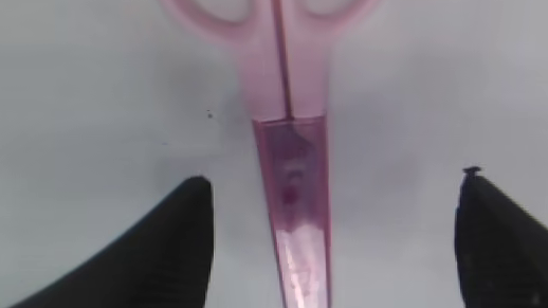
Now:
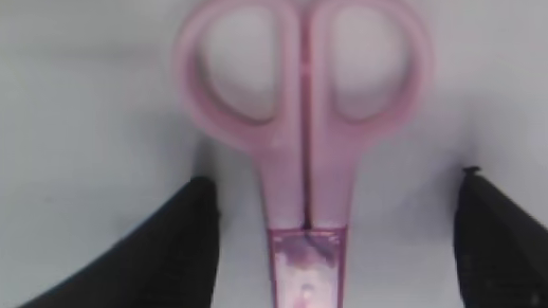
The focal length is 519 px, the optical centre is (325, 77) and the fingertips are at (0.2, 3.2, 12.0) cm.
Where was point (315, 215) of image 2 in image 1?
[295, 106]
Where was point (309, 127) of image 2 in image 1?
[282, 24]
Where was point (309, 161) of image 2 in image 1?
[285, 56]
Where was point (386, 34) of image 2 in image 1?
out of view
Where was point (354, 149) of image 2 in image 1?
[325, 44]
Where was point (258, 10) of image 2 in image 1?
out of view
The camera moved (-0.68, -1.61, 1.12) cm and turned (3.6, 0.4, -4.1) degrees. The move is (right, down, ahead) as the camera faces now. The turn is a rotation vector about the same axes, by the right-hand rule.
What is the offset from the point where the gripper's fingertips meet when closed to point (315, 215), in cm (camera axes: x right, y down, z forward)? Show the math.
Same point in image 1: (295, 106)
Lens distortion: small
Without the rotation = (295, 106) rotated by (-3.6, -0.4, 4.1) degrees = (288, 136)
Parallax in y = 136 - 215 = -79 px
Pixels from centre = 136 - 77 = 59 px
Depth = (focal length * move down - pixels from centre * move ahead) / parallax = (519 * (-1.61) - 59 * 1.12) / (-79) = (-835.59 - 66.08) / (-79) = -901.67 / (-79) = 11.4 cm
Right of the camera = (x - centre x) * depth / focal length = (315 - 325) * 11.4 / 519 = -0.2 cm
Down from the camera = (y - centre y) * depth / focal length = (215 - 77) * 11.4 / 519 = 3.0 cm
From the fingertips = (right, down, depth) - fingertips = (-0.2, 3.0, 11.4) - (0.2, 3.2, 12.0) = (-0.4, -0.2, -0.6) cm
If I closed now, would that point be between the fingertips? yes
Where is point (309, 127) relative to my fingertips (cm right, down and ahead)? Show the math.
Same point in image 1: (282, 24)
Lens distortion: small
Without the rotation = (282, 24) rotated by (-3.6, -0.4, 4.1) degrees = (281, 54)
Parallax in y = 54 - 127 = -73 px
Pixels from centre = 54 - 77 = -23 px
Depth = (focal length * move down - pixels from centre * move ahead) / parallax = (519 * (-1.61) - (-23) * 1.12) / (-73) = (-835.59 - (-25.76)) / (-73) = -809.83 / (-73) = 11.1 cm
Right of the camera = (x - centre x) * depth / focal length = (309 - 325) * 11.1 / 519 = -0.3 cm
Down from the camera = (y - centre y) * depth / focal length = (127 - 77) * 11.1 / 519 = 1.1 cm
From the fingertips = (right, down, depth) - fingertips = (-0.3, 1.1, 11.1) - (0.2, 3.2, 12.0) = (-0.5, -2.1, -0.9) cm
If I closed now, would that point be between the fingertips? no
